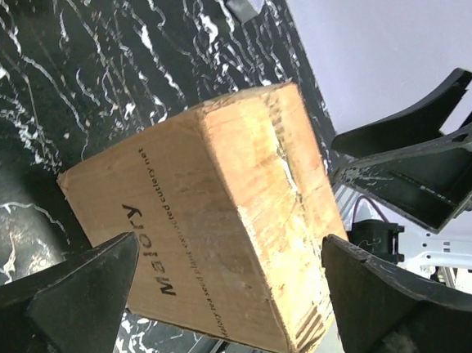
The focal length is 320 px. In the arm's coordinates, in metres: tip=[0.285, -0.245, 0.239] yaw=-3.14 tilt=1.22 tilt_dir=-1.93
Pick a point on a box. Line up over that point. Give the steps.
Box: pixel (220, 188)
Spot straight below the gripper: (66, 251)
Error right in the image ≈ 0.007 m
Error up in the image ≈ 0.029 m
Image right, in the arm's axes = (cos(yaw), sin(yaw)) = (cos(-3.14), sin(-3.14)) = (-1.000, -0.002)
Image up, in the arm's axes = (-sin(yaw), cos(yaw)) = (0.002, -1.000)
Move = error right · image right + error up · image up = 0.007 · (-1.000, -0.002) + 0.029 · (0.002, -1.000) = (-0.007, -0.029) m
New position = tip + move = (0.285, -0.245) + (-0.007, -0.029) = (0.278, -0.274) m
Distance to move = √((-0.007)² + (-0.029)²) = 0.030 m
Lined up to begin with (within 0.02 m)? 0.030 ≥ 0.02, so no
